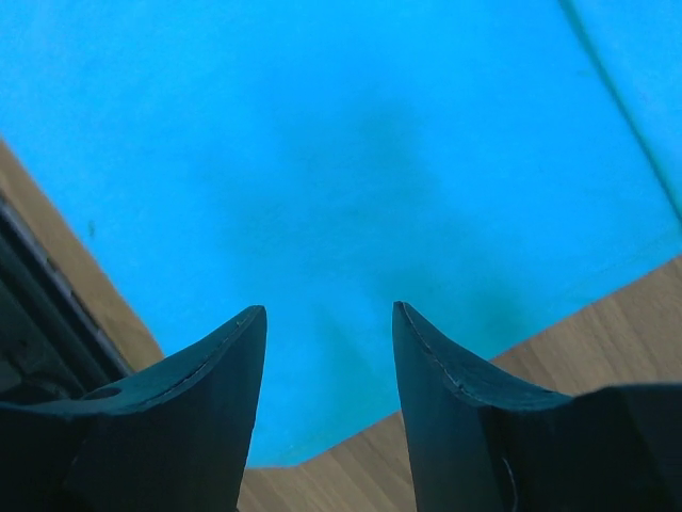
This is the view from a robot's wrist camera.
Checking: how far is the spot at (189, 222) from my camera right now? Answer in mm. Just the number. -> 224
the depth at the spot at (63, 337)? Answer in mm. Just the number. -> 266
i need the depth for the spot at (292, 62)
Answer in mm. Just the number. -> 194
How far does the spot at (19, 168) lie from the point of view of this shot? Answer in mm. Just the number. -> 236
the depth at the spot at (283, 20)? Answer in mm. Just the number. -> 190
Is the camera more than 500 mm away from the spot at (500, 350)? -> no
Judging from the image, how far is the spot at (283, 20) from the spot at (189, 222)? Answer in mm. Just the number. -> 110
